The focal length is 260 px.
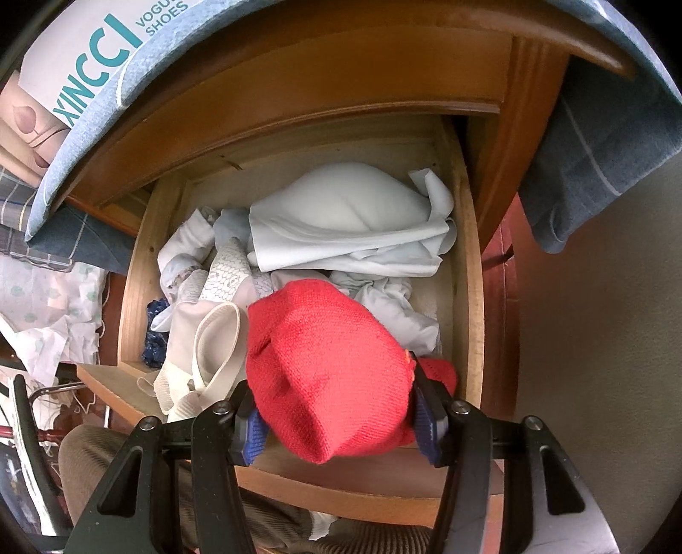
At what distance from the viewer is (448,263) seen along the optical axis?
0.218 m

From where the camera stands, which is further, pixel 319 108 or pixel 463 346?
pixel 463 346

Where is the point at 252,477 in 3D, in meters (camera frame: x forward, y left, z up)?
(0.094, 0.040, -0.087)

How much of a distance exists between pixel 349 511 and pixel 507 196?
0.215 m

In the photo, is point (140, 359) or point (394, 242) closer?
point (394, 242)

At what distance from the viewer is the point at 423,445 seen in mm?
73

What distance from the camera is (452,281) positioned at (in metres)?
0.213

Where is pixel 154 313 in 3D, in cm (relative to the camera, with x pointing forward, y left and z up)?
(25.0, 21.6, -2.9)

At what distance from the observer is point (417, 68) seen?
80 millimetres

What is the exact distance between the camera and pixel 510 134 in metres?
0.103

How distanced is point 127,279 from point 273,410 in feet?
0.966

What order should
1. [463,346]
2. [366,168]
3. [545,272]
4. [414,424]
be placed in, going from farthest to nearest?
[545,272]
[366,168]
[463,346]
[414,424]

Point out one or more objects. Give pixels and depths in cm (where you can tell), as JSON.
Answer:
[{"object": "wide band", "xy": [205, 354]}, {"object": "red knitted garment", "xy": [328, 371], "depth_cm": 7.8}, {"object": "open wooden drawer", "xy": [467, 273], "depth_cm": 14.7}]

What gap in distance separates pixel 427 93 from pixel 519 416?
39.7cm

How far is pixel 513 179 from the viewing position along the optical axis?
0.138 meters

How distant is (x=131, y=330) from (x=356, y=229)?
28.6cm

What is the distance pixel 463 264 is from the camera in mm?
160

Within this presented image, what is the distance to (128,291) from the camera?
0.788 feet
